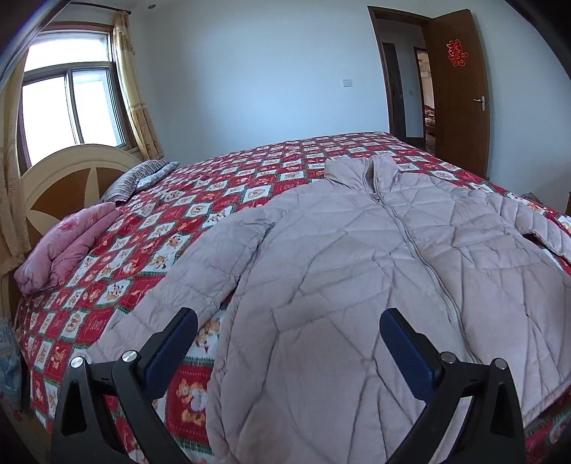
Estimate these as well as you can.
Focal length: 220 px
depth order the spot at (x=242, y=239) vs the spot at (x=274, y=61) - farther = The spot at (x=274, y=61)
the spot at (x=427, y=91) z distance from camera = 2.83m
camera depth of the spot at (x=252, y=114) = 2.03m
nearer the camera, the spot at (x=430, y=327) or the spot at (x=350, y=80) = The spot at (x=430, y=327)
the spot at (x=236, y=117) z-depth = 2.04m
